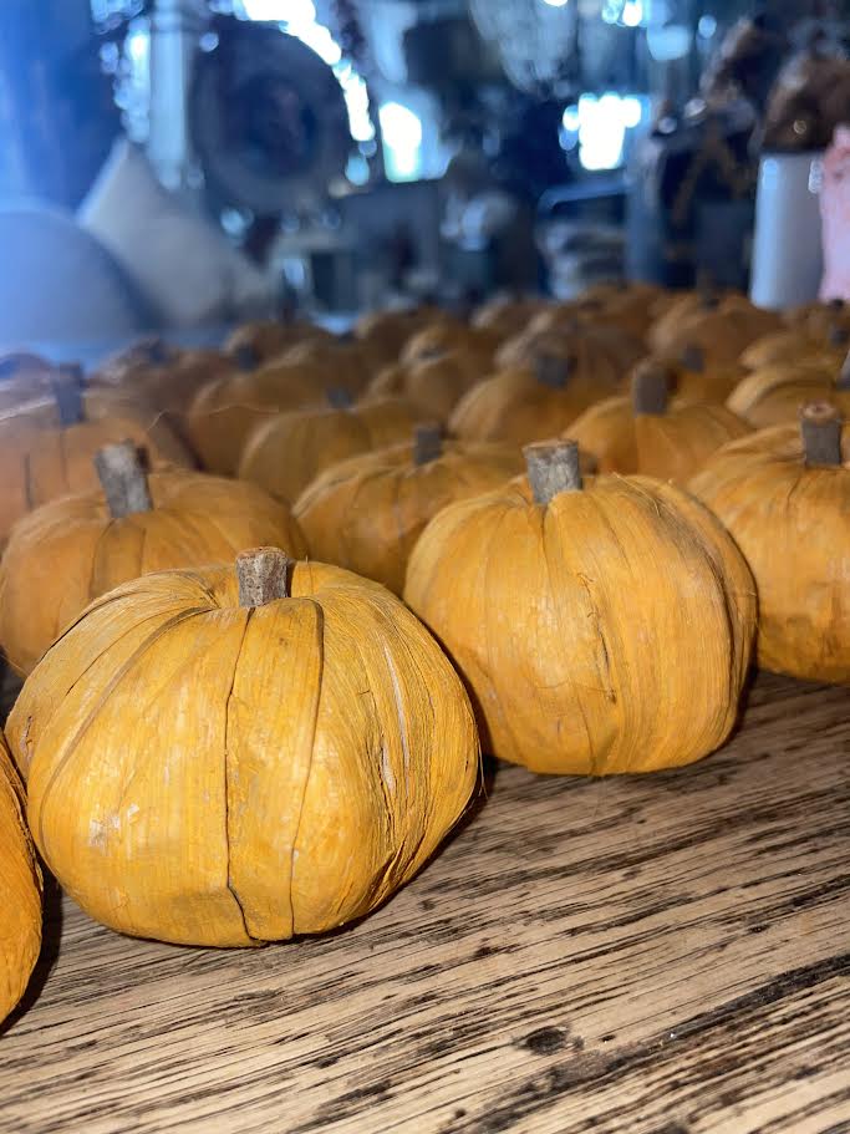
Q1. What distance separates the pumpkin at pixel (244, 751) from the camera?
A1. 27.9 cm

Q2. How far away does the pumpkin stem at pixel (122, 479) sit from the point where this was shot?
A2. 34.2 cm

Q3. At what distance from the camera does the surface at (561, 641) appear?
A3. 31.1 cm

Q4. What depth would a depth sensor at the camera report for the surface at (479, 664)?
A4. 31.6 cm

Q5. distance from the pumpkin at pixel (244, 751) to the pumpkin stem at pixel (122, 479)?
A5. 8.8 cm

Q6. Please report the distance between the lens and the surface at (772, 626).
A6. 34.0 cm

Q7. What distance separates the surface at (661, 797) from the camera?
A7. 31.5 cm

